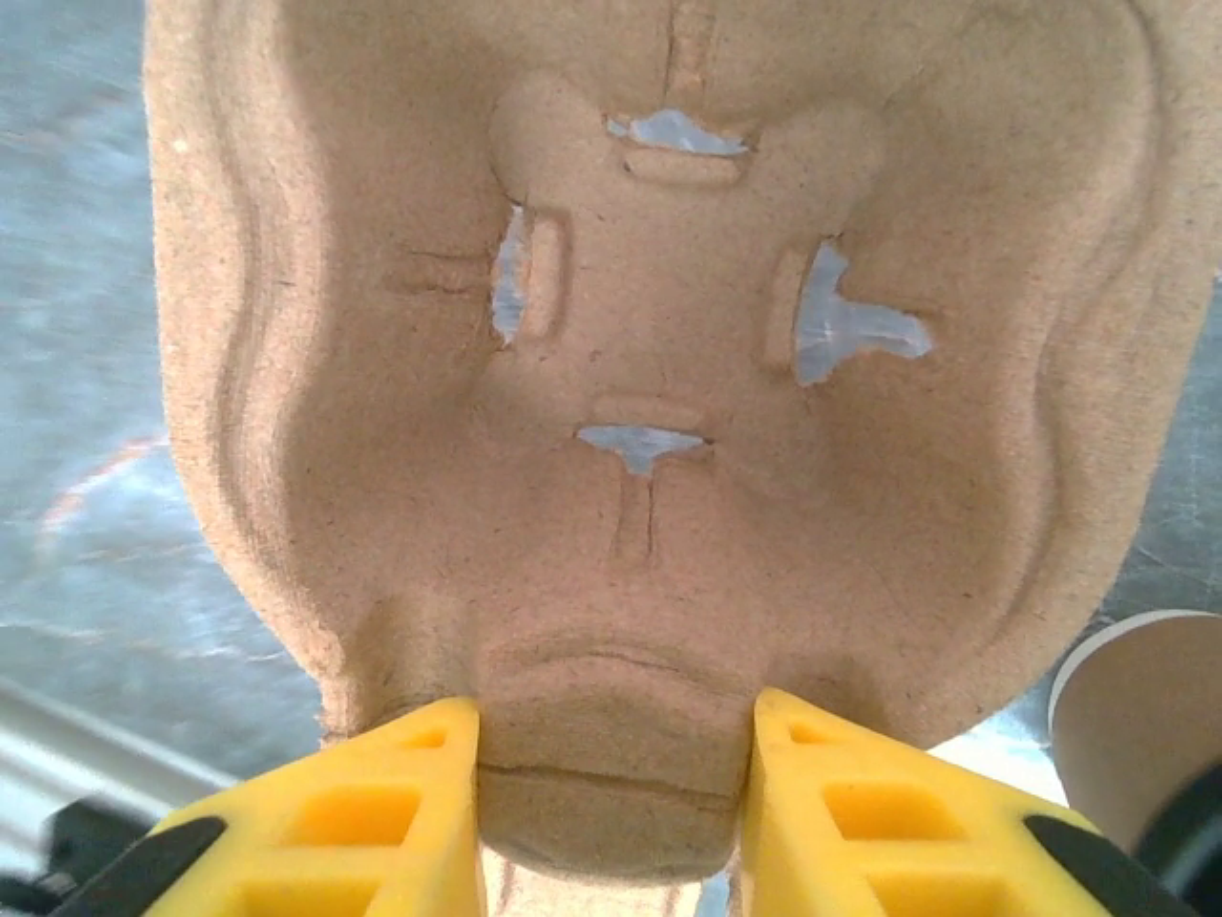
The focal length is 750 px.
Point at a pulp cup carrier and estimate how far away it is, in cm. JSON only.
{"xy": [650, 383], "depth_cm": 11.7}
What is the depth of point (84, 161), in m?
0.261
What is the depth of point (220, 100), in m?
0.071
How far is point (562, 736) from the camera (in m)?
0.085
